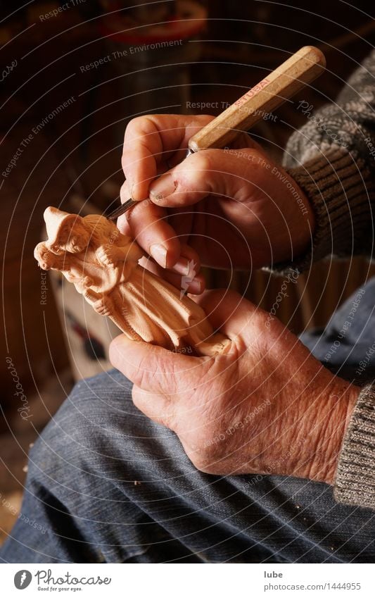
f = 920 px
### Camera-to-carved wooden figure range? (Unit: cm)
50.5 centimeters

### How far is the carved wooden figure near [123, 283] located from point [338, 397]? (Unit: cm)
13.4 centimeters

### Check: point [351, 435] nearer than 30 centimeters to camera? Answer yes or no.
No

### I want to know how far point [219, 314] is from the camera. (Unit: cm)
53.4 centimeters

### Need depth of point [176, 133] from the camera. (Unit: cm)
54.8 centimeters

